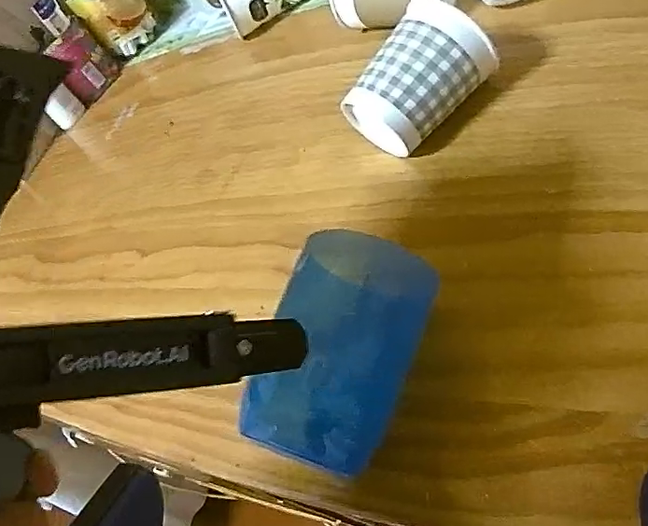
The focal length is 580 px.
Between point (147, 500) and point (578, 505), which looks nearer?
point (147, 500)

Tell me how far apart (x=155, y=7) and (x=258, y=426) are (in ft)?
2.33

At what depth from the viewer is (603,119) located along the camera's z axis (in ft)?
1.00

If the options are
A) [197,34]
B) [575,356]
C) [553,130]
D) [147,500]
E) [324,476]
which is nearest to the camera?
[147,500]

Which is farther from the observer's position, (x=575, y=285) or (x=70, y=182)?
(x=70, y=182)

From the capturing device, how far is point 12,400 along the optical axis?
0.395 feet

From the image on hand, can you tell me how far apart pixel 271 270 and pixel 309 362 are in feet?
0.45

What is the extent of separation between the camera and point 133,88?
653 millimetres

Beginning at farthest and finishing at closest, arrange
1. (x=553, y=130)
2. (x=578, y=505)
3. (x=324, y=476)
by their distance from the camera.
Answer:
1. (x=553, y=130)
2. (x=324, y=476)
3. (x=578, y=505)

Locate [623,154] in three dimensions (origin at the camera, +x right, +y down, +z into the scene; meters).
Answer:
(0.163, -0.063, 0.285)

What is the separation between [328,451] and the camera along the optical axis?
224 millimetres

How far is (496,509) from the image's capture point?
218 millimetres

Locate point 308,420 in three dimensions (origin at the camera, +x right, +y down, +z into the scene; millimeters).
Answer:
(-7, 63, 225)

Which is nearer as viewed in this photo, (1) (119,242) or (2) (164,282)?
(2) (164,282)

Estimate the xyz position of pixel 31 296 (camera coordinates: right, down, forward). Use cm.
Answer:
(-28.3, 2.7, 50.4)

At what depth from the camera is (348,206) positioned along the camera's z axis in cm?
35.8

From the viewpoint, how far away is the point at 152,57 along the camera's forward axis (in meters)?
0.68

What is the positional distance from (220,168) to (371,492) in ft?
0.95

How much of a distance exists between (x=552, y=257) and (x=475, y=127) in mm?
114

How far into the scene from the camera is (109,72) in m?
0.71

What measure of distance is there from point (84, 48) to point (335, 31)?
372 mm

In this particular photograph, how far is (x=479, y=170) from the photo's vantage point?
326mm

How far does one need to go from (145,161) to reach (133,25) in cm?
28.6
